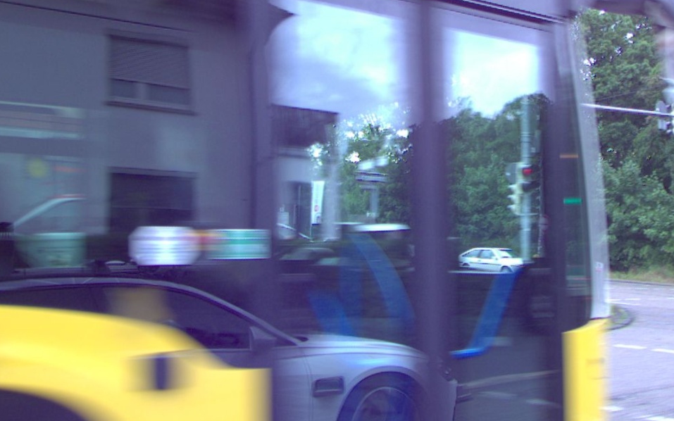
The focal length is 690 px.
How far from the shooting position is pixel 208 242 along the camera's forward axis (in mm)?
2115

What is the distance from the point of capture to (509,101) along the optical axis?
2.96m

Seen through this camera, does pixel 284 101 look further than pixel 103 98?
Yes

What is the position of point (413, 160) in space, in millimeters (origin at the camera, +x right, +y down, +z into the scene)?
(289, -181, 2613)

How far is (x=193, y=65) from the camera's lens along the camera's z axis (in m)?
2.15

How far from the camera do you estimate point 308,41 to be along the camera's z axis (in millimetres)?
4492

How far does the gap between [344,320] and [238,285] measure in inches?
51.6

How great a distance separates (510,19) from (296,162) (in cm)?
235

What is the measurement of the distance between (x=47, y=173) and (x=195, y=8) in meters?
2.52

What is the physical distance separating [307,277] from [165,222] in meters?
1.01

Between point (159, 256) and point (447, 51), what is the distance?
6.10 ft

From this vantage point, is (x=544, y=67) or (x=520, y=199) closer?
(x=520, y=199)

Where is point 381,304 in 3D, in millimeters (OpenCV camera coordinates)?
(159, 325, 2487)

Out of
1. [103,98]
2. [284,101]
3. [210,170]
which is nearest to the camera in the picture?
[210,170]

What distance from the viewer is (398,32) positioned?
2.56 metres

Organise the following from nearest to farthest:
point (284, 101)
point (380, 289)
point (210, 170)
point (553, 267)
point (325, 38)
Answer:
1. point (210, 170)
2. point (380, 289)
3. point (553, 267)
4. point (325, 38)
5. point (284, 101)

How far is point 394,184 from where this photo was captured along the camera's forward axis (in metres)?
2.53

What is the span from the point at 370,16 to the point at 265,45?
6.71 ft

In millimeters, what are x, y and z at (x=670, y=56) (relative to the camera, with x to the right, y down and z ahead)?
(1460, -646, 3050)

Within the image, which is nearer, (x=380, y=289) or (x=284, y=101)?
(x=380, y=289)

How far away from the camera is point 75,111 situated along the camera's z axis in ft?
12.4

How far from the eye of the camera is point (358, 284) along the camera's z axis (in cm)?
295

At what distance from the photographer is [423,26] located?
3157mm
